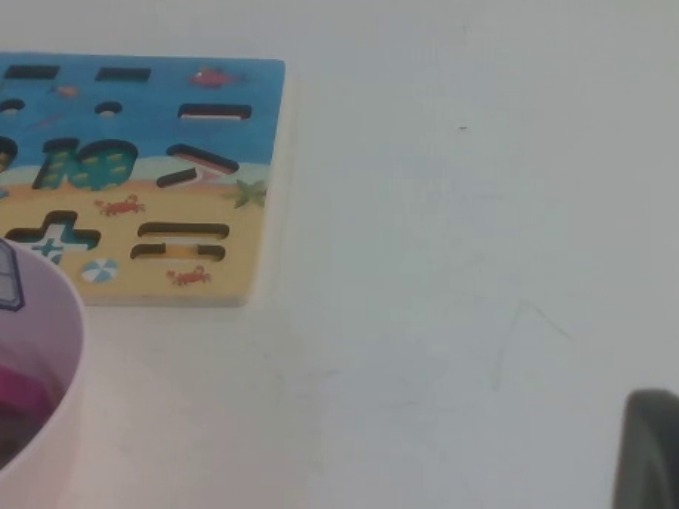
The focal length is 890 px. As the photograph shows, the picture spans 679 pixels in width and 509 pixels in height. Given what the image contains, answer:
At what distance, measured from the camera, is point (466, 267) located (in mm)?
340

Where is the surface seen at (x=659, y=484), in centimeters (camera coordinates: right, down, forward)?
(3.5, 2.5, 9.8)

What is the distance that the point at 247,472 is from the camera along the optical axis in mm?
268

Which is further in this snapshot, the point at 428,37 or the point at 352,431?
the point at 428,37

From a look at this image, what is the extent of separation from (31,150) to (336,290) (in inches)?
6.28

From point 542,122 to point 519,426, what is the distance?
186 mm

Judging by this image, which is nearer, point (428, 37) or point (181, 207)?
point (181, 207)

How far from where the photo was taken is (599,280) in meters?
0.333

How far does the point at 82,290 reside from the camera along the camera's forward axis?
0.326 meters

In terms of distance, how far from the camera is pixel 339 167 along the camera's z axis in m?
0.393

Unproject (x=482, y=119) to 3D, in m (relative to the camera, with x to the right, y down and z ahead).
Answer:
(0.067, -0.064, 0.423)

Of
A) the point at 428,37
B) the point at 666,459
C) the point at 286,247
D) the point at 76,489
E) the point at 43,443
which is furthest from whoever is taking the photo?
the point at 428,37

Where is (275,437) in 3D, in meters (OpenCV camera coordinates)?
(-0.020, 0.057, 0.278)

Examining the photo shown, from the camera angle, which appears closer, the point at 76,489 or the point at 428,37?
the point at 76,489

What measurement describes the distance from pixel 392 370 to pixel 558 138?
0.164 metres

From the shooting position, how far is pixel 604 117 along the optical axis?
0.421 meters

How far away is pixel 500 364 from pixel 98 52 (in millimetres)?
292

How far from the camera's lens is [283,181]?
386 millimetres

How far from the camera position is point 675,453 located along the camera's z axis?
0.309 feet

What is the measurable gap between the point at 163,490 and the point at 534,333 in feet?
0.447

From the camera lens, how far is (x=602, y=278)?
0.333m

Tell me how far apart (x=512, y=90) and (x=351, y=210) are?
126mm

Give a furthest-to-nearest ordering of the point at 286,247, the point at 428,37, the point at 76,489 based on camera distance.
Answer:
the point at 428,37 > the point at 286,247 > the point at 76,489
